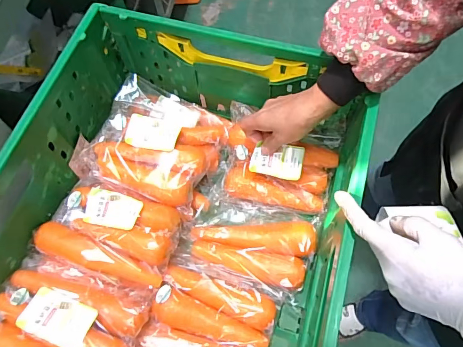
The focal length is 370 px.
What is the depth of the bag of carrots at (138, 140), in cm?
58.3
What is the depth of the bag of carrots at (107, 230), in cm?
51.7
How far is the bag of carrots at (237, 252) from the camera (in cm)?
55.2
